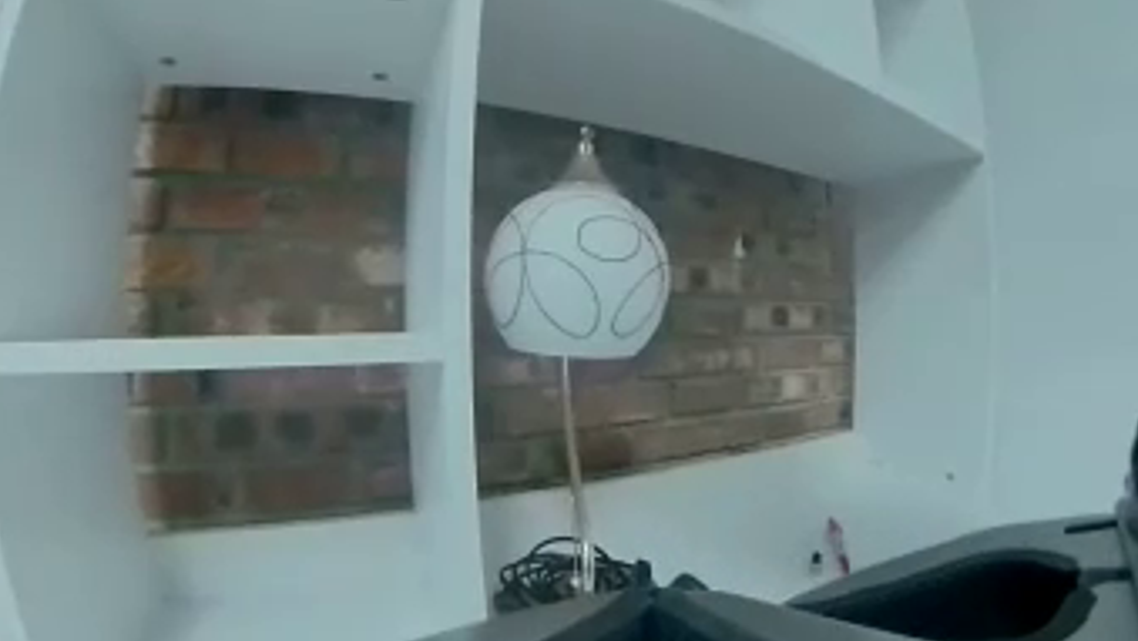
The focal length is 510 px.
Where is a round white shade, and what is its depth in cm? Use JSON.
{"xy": [575, 276], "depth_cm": 30.7}
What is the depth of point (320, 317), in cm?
48.6
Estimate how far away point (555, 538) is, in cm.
50.1
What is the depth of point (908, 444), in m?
0.756
